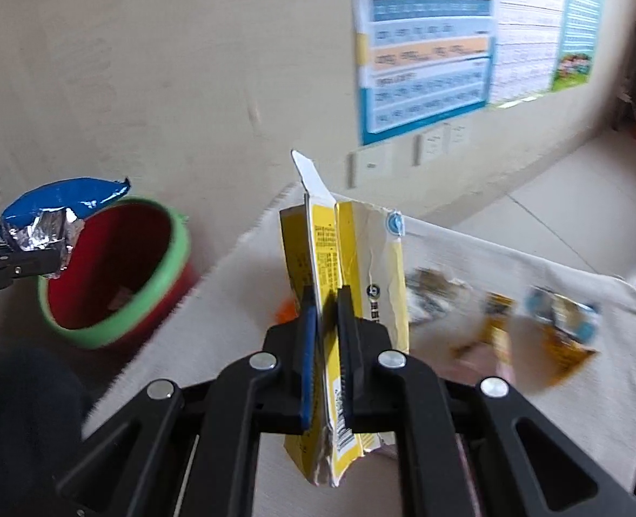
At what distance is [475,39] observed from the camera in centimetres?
53.9

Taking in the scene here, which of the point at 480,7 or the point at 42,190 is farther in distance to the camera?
the point at 480,7

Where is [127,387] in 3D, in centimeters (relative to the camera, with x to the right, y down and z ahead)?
(-19.6, 14.1, 28.6)

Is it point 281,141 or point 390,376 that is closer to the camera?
point 390,376

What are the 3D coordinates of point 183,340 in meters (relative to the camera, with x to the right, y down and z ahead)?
(-0.140, 0.089, 0.323)

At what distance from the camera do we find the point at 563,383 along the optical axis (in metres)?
0.247

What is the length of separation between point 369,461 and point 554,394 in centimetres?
18.6

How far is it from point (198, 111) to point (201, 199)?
0.159m

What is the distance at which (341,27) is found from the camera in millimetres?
425

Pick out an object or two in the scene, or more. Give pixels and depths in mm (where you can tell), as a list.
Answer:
- blue wrapper (59, 214): 192 mm
- bin (124, 279): 526 mm
- flattened yellow carton (345, 284)

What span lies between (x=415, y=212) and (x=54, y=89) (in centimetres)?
84.1

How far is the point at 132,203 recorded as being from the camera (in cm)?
44.4

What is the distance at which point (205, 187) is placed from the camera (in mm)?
524

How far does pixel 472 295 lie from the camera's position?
329mm

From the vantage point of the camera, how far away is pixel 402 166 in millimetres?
710

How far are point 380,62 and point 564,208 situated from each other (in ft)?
3.153

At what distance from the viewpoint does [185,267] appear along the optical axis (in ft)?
1.250

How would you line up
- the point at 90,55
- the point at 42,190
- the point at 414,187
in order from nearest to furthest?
the point at 42,190
the point at 90,55
the point at 414,187
